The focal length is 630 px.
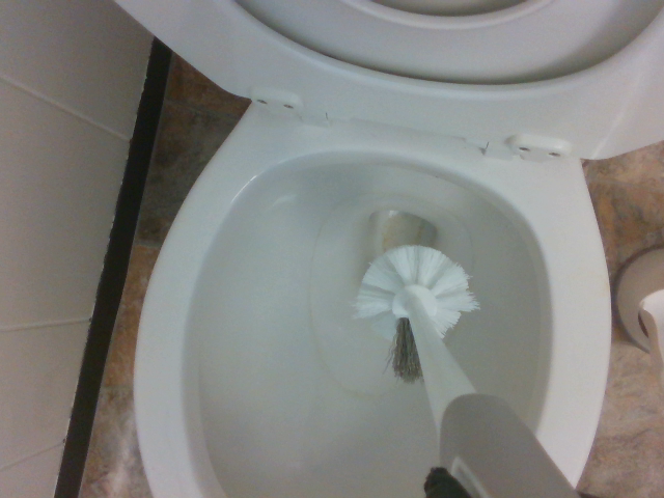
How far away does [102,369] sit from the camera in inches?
34.07

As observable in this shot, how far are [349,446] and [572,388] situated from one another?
0.238 metres

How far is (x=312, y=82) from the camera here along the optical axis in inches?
16.59

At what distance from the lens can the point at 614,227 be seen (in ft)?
2.703

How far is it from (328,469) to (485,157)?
0.323m

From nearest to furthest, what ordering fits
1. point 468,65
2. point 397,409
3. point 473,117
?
1. point 468,65
2. point 473,117
3. point 397,409

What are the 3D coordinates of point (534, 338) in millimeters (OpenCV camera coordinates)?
(155, 75, 490)

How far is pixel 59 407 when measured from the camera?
773mm

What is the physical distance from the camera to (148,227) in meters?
0.884

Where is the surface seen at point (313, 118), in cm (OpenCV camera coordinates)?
(-1.6, -9.6, 49.1)

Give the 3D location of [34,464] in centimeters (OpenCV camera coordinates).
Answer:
(-35.0, 26.0, 74.3)

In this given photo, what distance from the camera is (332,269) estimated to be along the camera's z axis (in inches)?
27.42

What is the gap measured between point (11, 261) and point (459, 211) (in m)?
0.444

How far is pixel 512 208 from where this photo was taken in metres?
0.488

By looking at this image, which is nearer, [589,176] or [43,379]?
[43,379]

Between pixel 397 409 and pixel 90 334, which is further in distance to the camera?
pixel 90 334

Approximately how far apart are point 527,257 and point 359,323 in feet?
0.770

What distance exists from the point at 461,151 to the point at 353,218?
23.5 centimetres

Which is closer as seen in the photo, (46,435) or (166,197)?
(46,435)

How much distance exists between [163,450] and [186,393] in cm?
4.6

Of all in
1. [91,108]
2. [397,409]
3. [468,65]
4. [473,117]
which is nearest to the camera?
[468,65]

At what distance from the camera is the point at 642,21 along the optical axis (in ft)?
0.979

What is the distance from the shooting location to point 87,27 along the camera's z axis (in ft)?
2.187
